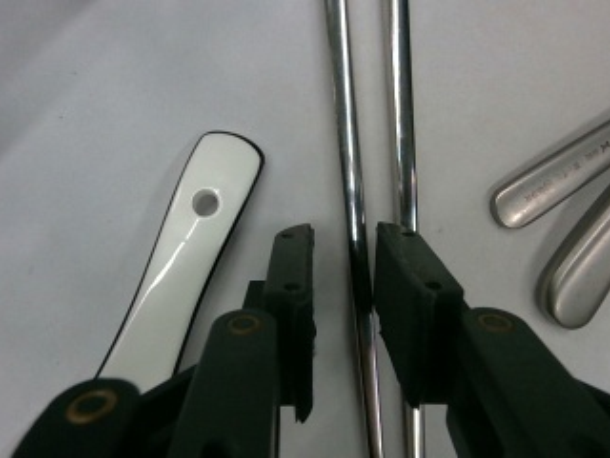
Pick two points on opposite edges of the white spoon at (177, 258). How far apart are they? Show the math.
True size ≈ 1.4 cm
Edge pixels: (154, 249), (208, 272)
Apparent size = √((208 - 154)² + (272 - 249)²) = 59 px
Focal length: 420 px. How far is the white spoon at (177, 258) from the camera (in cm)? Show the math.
Distance from the camera = focal length × true size / apparent size = 420 × 1.4 / 59 = 10.0 cm
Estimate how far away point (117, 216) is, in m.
0.106
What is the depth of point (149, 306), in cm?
9.8
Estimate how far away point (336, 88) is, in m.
0.112
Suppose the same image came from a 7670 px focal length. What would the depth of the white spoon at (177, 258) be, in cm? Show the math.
Distance from the camera = focal length × true size / apparent size = 7670 × 1.4 / 59 = 182.0 cm
